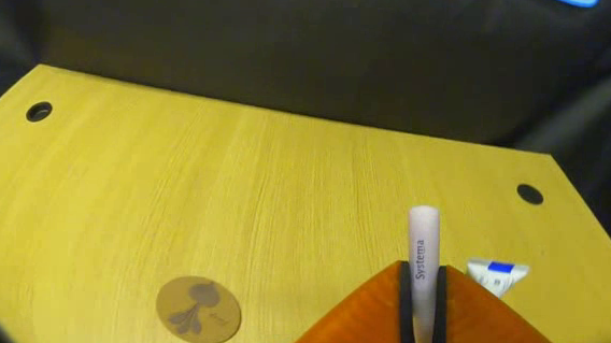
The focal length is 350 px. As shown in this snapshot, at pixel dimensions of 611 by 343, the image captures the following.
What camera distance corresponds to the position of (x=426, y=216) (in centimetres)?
13.6

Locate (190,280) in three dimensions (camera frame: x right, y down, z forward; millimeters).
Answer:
(-131, 131, 342)

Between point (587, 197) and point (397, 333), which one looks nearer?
point (397, 333)

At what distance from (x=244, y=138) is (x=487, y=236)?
41.9 cm

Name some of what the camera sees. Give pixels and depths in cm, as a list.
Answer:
- white toothbrush [422, 239]: 13.4 cm
- round brown coaster [198, 310]: 31.7 cm

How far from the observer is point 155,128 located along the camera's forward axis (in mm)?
512

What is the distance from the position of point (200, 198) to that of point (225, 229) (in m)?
0.061

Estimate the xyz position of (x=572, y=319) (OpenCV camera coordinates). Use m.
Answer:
(0.345, 0.266, 0.341)

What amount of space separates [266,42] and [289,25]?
0.159 ft

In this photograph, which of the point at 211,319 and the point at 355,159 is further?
the point at 355,159

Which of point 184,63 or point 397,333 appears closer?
point 397,333

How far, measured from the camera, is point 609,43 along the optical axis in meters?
0.418

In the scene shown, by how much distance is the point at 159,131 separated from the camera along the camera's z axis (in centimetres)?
51.1

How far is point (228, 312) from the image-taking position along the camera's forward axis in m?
0.322

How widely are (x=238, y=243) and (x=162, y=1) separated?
0.390 metres

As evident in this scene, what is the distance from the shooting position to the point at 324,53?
0.501 m

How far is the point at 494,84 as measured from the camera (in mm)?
525

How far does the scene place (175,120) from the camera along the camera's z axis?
53.8 centimetres
